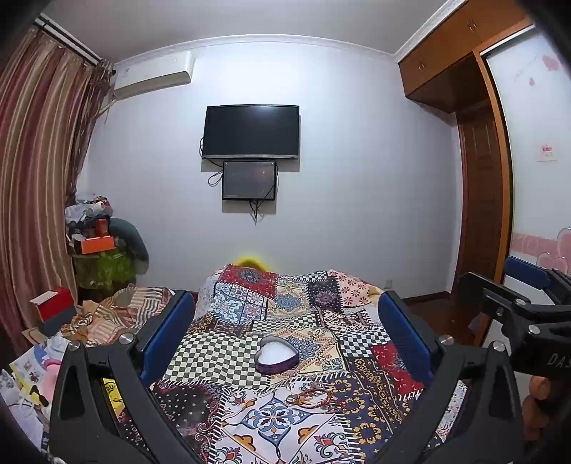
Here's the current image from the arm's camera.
Q1. Find the distance between the bed @ (250, 393) and the camera. Use m.
A1. about 0.33m

Q2. Measure the straight-line distance from pixel (277, 216) to the television @ (251, 131). Use m.
A2. about 0.67m

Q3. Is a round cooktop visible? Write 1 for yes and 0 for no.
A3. 0

Q4. Depth of pixel (342, 260) from the viewer in m?
A4. about 1.74m

Q5. How distant is pixel (395, 99) from pixel (328, 141) in m?
A5. about 0.88m

Q6. Give a pixel on the heart-shaped box, and its distance along the optical axis in m.
A6. (277, 357), 0.43m

